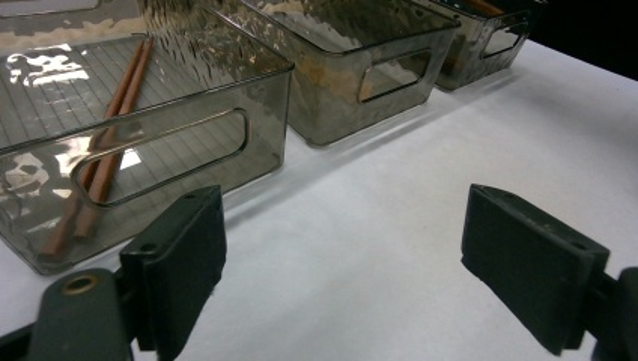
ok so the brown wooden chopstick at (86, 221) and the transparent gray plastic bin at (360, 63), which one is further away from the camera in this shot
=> the transparent gray plastic bin
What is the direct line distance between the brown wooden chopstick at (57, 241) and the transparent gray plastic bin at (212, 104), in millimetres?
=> 95 mm
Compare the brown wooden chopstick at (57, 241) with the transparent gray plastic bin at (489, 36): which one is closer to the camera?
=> the brown wooden chopstick
